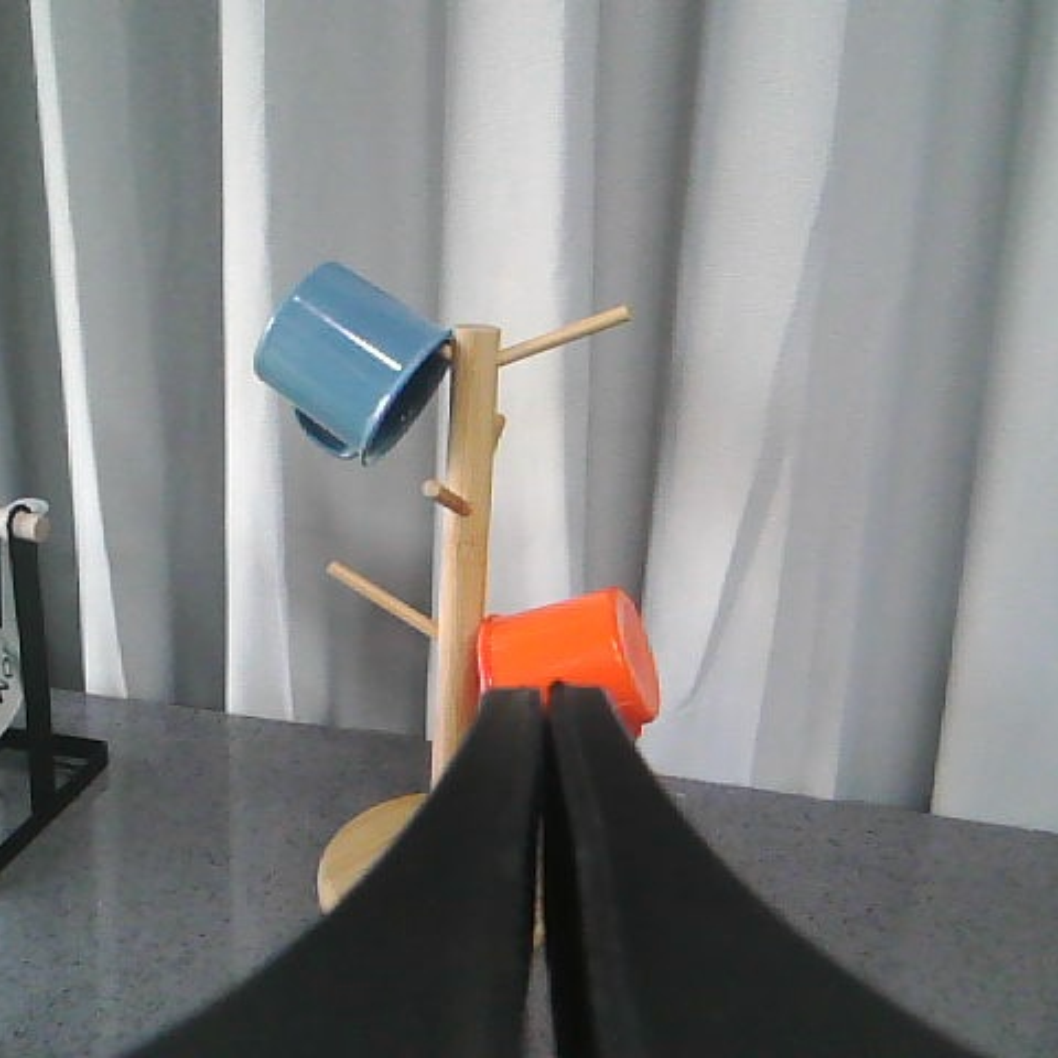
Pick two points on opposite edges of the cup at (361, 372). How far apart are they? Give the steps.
Physical size ≈ 8.1 cm
Edge pixels: (274, 314), (420, 412)
Apparent size = sqrt((420 - 274)^2 + (412 - 314)^2) = 176 px
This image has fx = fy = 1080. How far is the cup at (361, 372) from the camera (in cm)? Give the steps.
Distance from the camera = focal length * physical size / apparent size = 1080 * 8.1 / 176 = 49.7 cm
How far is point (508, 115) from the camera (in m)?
0.59
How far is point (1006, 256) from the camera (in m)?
0.57
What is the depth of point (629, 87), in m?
0.59
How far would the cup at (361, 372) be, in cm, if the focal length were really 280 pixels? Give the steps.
Distance from the camera = focal length * physical size / apparent size = 280 * 8.1 / 176 = 12.9 cm
